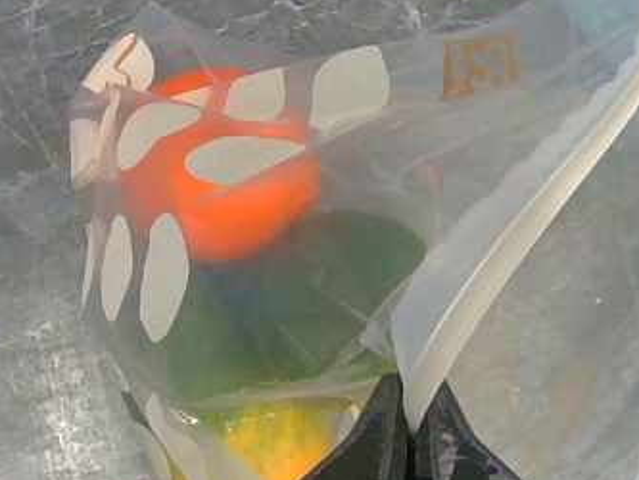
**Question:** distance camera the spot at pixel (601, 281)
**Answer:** Its depth is about 14.7 inches.

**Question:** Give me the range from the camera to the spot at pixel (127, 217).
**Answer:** Close to 12.3 inches.

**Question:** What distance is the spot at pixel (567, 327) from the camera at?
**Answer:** Approximately 14.5 inches.

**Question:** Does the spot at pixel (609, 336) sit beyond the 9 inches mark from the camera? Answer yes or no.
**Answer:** yes

